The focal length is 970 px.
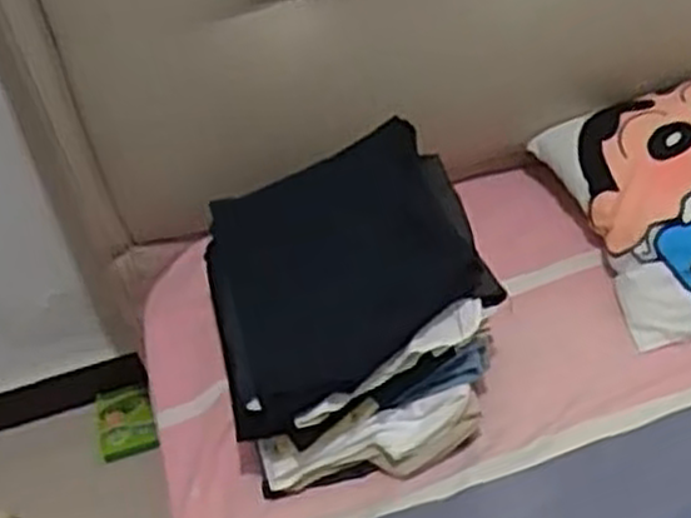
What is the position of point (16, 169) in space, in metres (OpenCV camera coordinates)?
(-0.455, -0.125, 1.417)

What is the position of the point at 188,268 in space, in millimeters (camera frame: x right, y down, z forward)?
(-204, 12, 1311)

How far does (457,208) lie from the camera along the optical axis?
3.309 feet

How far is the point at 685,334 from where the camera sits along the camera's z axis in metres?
1.151

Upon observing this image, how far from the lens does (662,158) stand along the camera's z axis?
1206mm

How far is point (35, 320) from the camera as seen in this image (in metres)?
1.617

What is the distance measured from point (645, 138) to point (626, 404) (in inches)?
13.93

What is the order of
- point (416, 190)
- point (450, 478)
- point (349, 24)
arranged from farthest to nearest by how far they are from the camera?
point (349, 24) > point (450, 478) > point (416, 190)

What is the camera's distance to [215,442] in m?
1.121

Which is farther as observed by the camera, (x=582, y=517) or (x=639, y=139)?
(x=639, y=139)

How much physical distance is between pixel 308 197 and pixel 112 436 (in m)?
0.844

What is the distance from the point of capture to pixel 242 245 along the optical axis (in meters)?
1.012

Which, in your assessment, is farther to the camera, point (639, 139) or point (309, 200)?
point (639, 139)

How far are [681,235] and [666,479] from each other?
1.027 ft

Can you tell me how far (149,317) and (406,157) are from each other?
422 millimetres

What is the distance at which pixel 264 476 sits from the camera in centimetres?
106.6

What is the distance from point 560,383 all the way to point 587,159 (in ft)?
1.049

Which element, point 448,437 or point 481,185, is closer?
point 448,437

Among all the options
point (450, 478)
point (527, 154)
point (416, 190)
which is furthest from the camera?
point (527, 154)

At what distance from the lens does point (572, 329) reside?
1201 millimetres

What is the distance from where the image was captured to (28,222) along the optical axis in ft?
4.874

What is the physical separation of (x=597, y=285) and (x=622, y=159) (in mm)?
167

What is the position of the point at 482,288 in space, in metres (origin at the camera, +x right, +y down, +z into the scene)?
(0.141, 0.030, 0.989)
